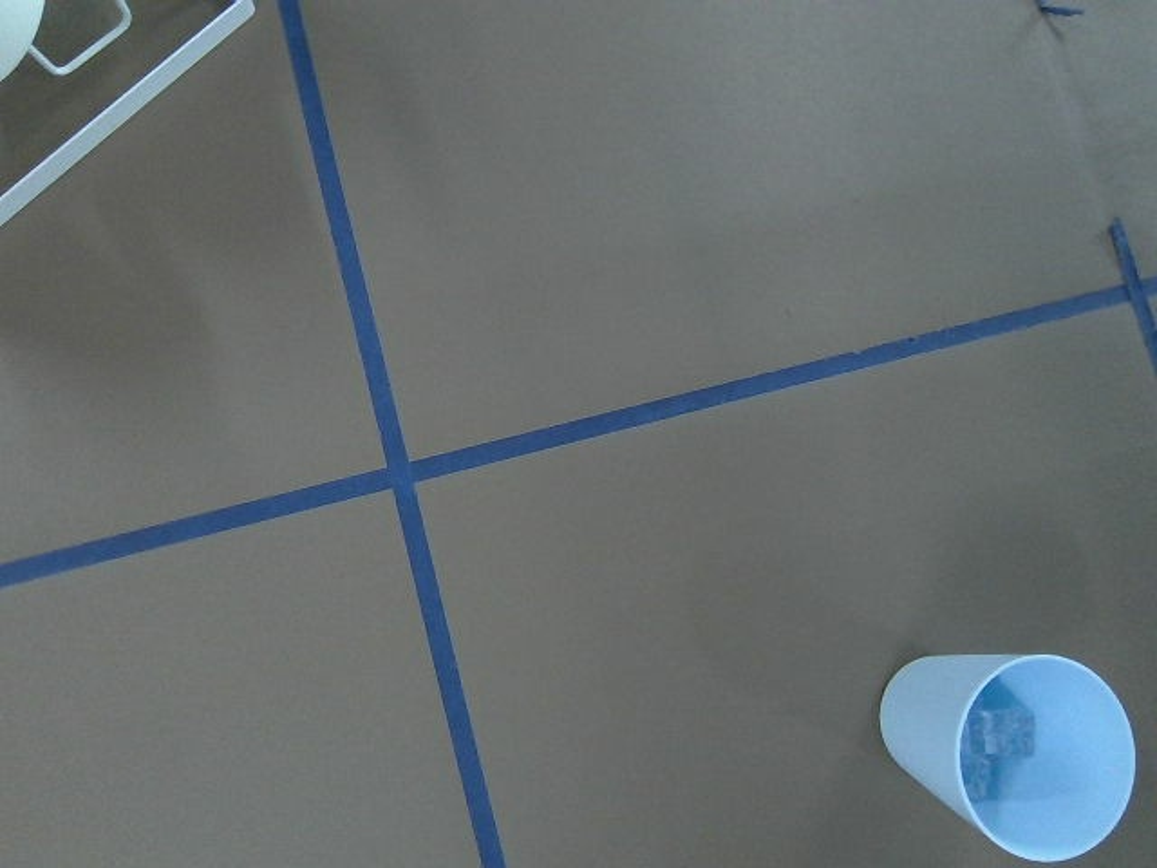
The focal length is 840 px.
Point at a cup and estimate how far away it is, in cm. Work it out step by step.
Pixel: (1058, 800)
Endpoints: (956, 813), (1073, 661)
Size in the image = √((1073 - 956)² + (813 - 661)²) = 192 px
Real size ≈ 8.1 cm
Distance = focal length · real size / size in the image = 840 · 8.1 / 192 = 35.4 cm
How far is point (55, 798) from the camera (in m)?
0.35
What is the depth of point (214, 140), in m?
0.41
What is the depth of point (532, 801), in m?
0.38
